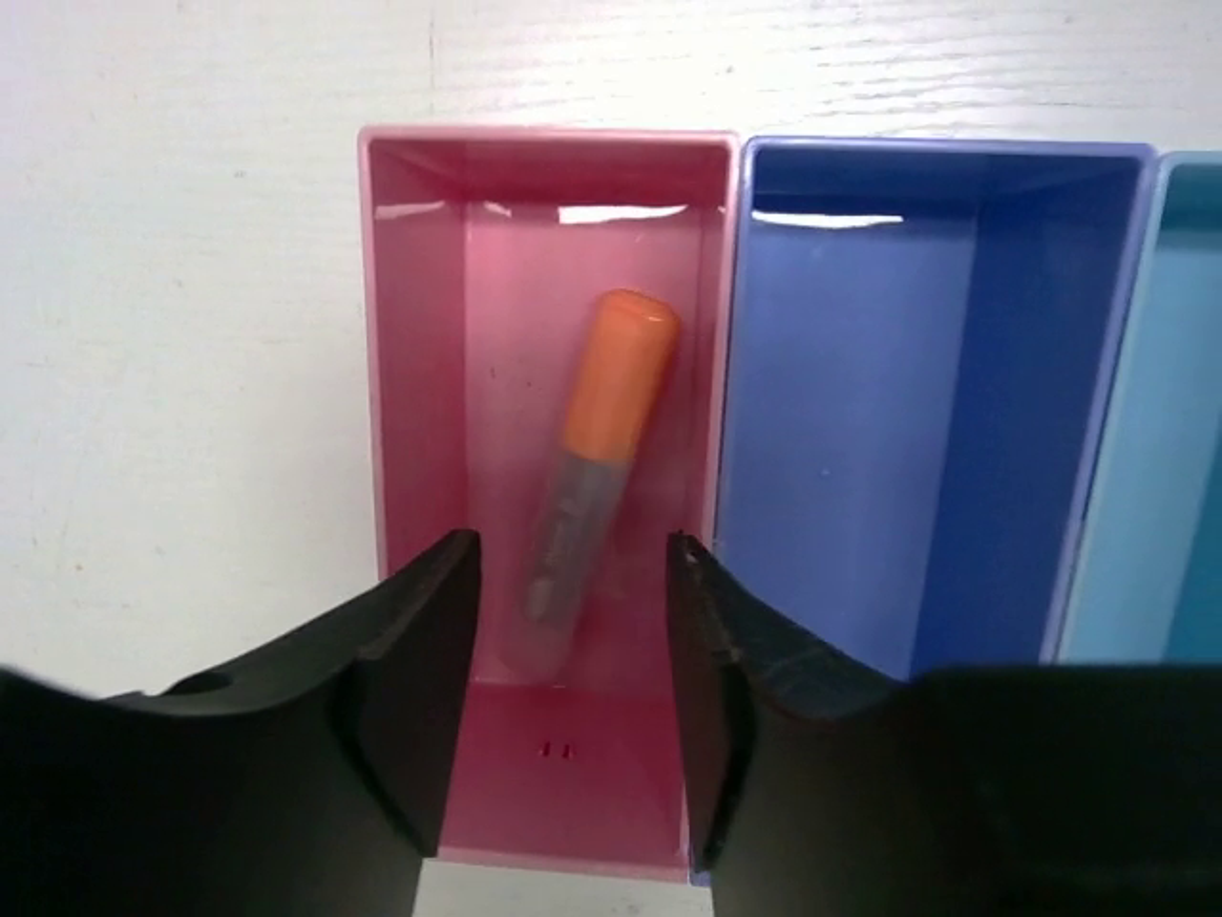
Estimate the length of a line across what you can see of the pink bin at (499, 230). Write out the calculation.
Physical size: about 16.5 cm
Edge pixels: (533, 865), (549, 129)
Size in pixels = sqrt((549 - 533)^2 + (865 - 129)^2) = 736 px
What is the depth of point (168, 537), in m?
0.25
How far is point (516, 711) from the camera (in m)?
0.23
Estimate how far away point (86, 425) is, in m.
0.24
